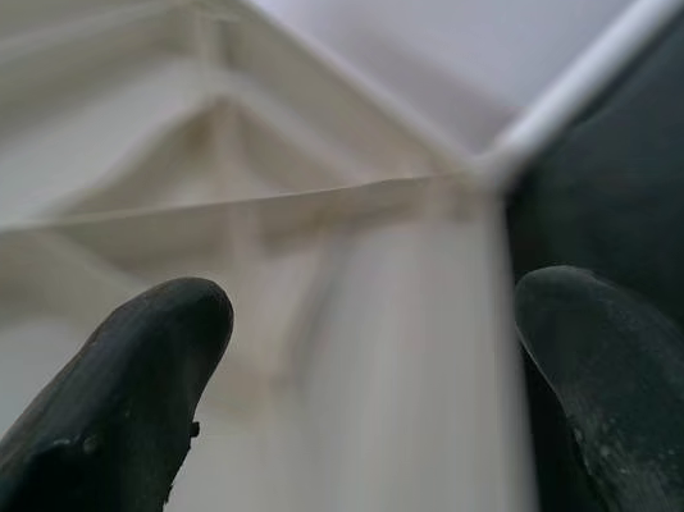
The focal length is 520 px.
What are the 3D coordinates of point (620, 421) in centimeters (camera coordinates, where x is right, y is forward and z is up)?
(3.8, 7.2, -2.2)

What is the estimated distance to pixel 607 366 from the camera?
75mm

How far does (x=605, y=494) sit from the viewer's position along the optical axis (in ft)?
0.237

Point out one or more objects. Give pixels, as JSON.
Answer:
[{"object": "table", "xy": [217, 199]}]

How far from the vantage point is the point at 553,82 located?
0.521 metres

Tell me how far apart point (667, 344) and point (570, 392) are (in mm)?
19

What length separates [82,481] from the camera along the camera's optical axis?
56 millimetres

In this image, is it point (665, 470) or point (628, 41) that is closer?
point (665, 470)

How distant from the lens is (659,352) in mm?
67

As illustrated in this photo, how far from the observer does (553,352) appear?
0.088 meters

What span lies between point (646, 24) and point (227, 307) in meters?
0.428

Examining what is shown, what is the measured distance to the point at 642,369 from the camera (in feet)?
0.226

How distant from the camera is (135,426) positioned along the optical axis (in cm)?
6.4

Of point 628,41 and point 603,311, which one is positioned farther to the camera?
point 628,41

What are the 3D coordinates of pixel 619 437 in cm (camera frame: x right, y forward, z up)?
(3.8, 7.2, -2.5)

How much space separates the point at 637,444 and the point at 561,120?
1.371ft

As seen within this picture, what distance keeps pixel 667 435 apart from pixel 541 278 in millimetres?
35
